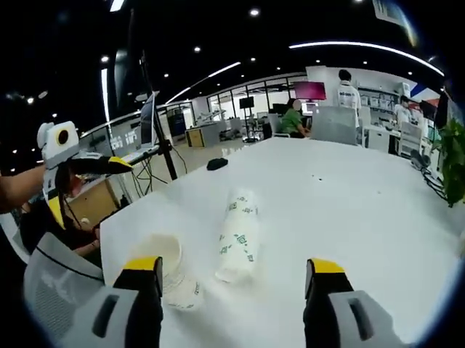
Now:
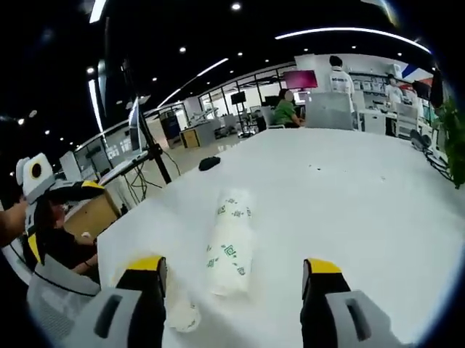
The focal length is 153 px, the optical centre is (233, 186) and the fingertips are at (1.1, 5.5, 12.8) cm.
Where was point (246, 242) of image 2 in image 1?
[254, 235]
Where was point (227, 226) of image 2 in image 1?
[237, 221]
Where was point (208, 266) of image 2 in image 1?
[220, 252]
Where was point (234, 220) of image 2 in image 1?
[244, 215]
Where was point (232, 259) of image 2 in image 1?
[244, 247]
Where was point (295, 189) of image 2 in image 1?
[298, 195]
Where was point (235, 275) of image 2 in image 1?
[244, 262]
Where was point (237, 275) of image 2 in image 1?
[246, 262]
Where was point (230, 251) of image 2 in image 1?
[242, 240]
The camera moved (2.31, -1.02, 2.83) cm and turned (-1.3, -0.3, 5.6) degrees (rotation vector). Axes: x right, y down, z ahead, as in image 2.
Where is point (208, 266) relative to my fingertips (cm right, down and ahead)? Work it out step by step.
Same point in image 1: (220, 252)
Lens distortion: too large to triangulate
Depth ≈ 16.2 cm
Right of the camera ≈ -3.0 cm
Down from the camera ≈ 9.5 cm
From the fingertips = (right, down, depth) − fingertips = (-3.0, 9.5, 16.2) − (1.1, 5.5, 12.8) = (-4.1, 4.0, 3.4) cm
Between the fingers? no
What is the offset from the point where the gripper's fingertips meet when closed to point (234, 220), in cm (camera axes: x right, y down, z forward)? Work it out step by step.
Same point in image 1: (244, 215)
Lens distortion: too large to triangulate
Depth ≈ 22.2 cm
Right of the camera = (x − centre x) × depth / focal length = (234 − 233) × 22.2 / 153 = 0.1 cm
Down from the camera = (y − centre y) × depth / focal length = (220 − 186) × 22.2 / 153 = 4.9 cm
From the fingertips = (right, down, depth) − fingertips = (0.1, 4.9, 22.2) − (1.1, 5.5, 12.8) = (-1.0, -0.6, 9.4) cm
Between the fingers? no
